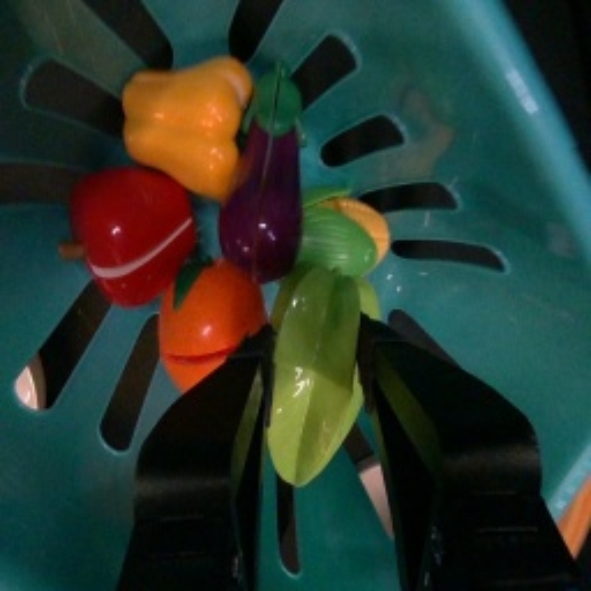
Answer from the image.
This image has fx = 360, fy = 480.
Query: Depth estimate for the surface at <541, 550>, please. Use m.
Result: 0.065
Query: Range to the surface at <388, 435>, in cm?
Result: 11.5
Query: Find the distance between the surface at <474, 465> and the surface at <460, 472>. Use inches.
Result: 0.1
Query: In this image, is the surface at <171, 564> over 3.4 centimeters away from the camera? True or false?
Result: True.
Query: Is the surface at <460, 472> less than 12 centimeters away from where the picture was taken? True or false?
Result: True.
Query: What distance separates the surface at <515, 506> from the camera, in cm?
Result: 7.0
